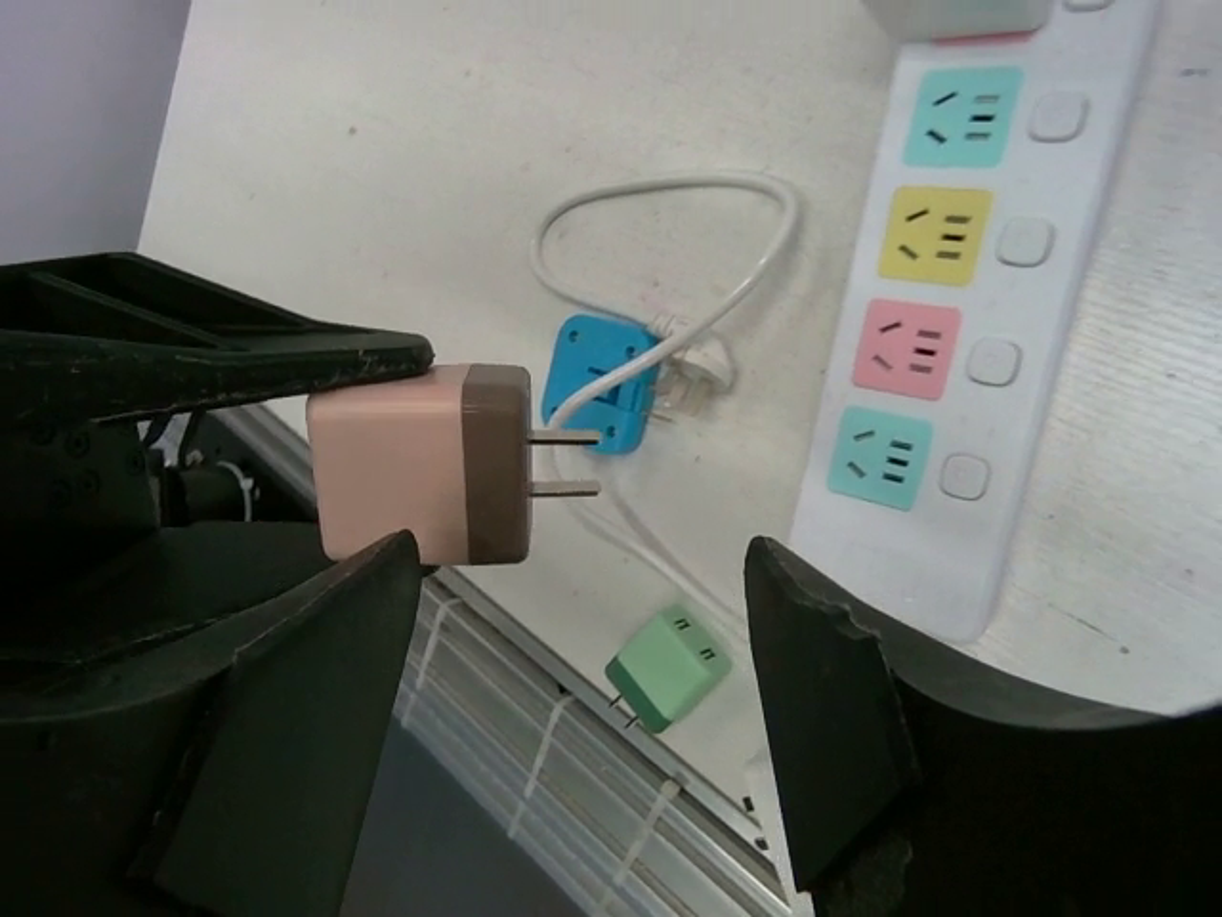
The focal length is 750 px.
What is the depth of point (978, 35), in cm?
26.0
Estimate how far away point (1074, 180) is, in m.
0.247
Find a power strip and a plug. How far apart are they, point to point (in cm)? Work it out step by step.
Power strip: at (1003, 132), depth ≈ 25.8 cm
Plug: at (426, 453), depth ≈ 15.2 cm
Offset in the image plane ≈ 20.8 cm
Depth offset = 25.8 - 15.2 = 10.6 cm
Total distance = sqrt(offset in the image plane^2 + depth offset^2) = sqrt(20.8^2 + 10.6^2) = 23.3 cm
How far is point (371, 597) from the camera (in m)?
0.123
